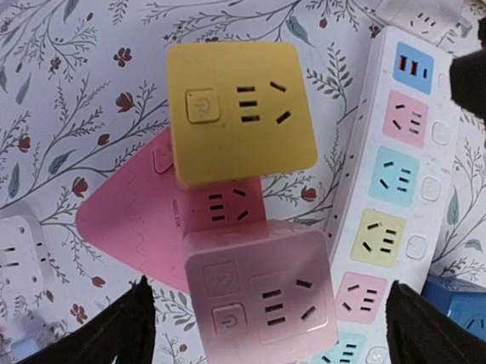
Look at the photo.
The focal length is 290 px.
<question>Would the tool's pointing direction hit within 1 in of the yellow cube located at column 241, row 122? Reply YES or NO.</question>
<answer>NO</answer>
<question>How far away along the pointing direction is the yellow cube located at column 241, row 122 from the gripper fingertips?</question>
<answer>4.6 cm</answer>
